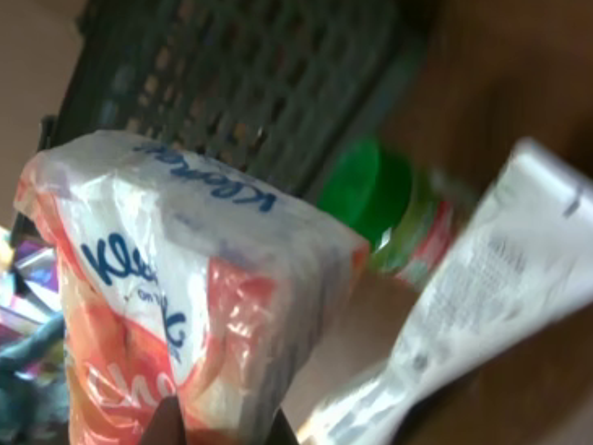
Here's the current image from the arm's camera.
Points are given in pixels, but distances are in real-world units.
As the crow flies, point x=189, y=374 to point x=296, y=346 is 16 millimetres.
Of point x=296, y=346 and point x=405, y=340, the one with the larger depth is point x=405, y=340.
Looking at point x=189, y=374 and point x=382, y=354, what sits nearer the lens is point x=189, y=374.
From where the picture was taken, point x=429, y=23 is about 523 millimetres away.
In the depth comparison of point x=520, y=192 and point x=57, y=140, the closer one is point x=520, y=192.
